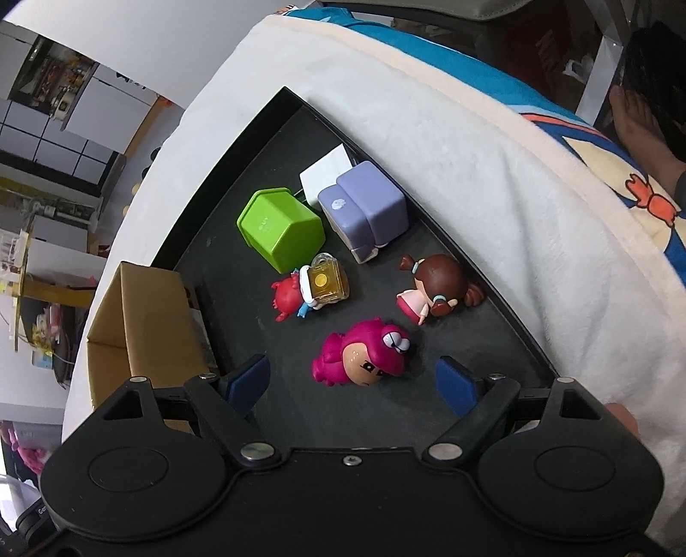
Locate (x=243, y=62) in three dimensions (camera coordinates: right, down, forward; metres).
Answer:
(-0.177, -0.357, 0.402)

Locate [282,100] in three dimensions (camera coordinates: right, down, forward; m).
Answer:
(-0.073, -0.189, 0.284)

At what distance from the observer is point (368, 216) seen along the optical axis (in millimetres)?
183

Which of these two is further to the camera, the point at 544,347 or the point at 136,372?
the point at 136,372

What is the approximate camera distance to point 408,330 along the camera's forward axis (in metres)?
0.199

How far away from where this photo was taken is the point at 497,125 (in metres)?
0.183

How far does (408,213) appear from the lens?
214 millimetres

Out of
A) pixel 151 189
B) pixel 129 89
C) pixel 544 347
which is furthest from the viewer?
pixel 129 89

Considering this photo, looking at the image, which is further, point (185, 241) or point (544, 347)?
point (185, 241)

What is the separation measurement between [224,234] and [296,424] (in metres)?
0.208

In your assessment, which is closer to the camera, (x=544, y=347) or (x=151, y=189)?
(x=544, y=347)

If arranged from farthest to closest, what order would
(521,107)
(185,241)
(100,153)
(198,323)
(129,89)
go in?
(100,153) → (129,89) → (185,241) → (198,323) → (521,107)

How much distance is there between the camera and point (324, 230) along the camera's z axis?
24.7cm

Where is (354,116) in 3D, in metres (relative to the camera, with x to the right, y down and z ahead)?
(0.001, -0.146, 0.252)

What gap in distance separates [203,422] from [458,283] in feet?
0.461

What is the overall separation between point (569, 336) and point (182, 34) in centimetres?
155.1

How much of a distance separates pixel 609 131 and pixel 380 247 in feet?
1.574

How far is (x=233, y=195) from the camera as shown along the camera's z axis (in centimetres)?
32.6

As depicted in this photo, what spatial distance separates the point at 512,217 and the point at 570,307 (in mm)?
63

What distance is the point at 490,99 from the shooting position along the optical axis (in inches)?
7.40

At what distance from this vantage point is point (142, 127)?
1911 mm

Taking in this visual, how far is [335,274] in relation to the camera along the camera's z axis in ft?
0.697

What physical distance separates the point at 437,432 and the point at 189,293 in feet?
0.943
